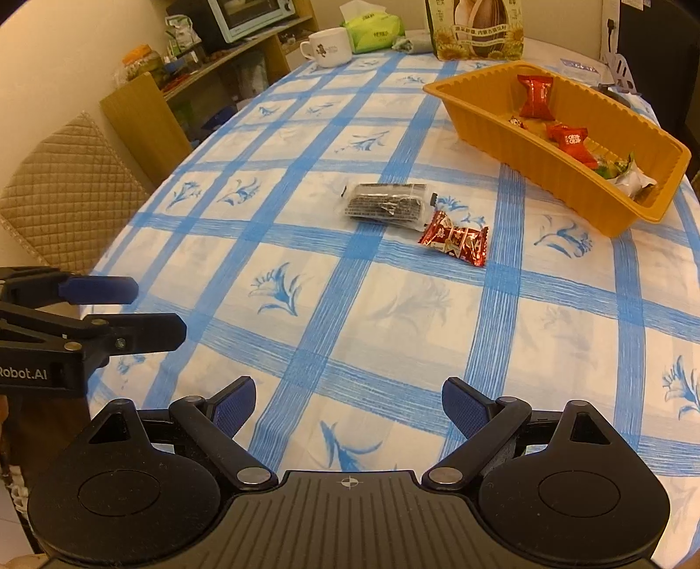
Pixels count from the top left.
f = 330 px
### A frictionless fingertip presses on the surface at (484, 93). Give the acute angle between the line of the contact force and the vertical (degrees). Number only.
75

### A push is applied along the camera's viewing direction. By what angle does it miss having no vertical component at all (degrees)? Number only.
53

